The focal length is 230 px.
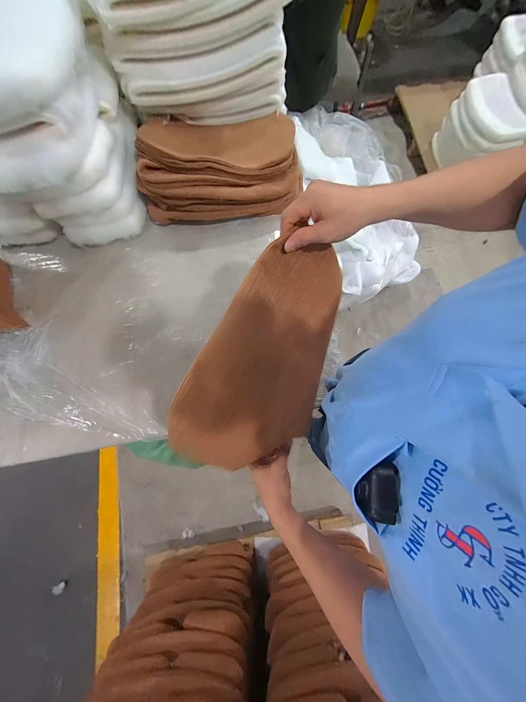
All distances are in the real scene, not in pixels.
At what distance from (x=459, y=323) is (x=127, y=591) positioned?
1745 millimetres

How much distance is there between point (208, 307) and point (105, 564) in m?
1.50

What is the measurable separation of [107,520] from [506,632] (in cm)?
172.4

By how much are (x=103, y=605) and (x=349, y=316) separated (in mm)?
2002

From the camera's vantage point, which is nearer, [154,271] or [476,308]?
[476,308]

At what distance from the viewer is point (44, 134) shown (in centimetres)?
46.6

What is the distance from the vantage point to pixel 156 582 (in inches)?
38.26

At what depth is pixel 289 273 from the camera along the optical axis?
0.39 meters

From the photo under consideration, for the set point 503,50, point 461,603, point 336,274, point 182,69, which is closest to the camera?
point 461,603

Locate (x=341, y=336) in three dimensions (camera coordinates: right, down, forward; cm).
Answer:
(48.2, -9.2, 144.0)

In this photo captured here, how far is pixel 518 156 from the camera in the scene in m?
0.28

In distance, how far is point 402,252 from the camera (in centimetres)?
127.6

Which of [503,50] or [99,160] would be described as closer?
[99,160]

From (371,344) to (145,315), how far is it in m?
1.24

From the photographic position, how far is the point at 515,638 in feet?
0.42

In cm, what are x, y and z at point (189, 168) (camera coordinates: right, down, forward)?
(-20.4, -50.9, 65.4)

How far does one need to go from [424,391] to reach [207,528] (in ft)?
4.65

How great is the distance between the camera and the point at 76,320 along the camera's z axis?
686 millimetres

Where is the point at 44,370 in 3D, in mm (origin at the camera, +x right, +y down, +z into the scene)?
(-599, 53, 642)

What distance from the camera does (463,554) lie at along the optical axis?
0.512ft

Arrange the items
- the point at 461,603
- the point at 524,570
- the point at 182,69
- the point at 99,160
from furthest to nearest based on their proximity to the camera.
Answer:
the point at 182,69 > the point at 99,160 > the point at 461,603 > the point at 524,570

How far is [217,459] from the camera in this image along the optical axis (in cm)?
40.8

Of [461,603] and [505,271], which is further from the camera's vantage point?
[505,271]
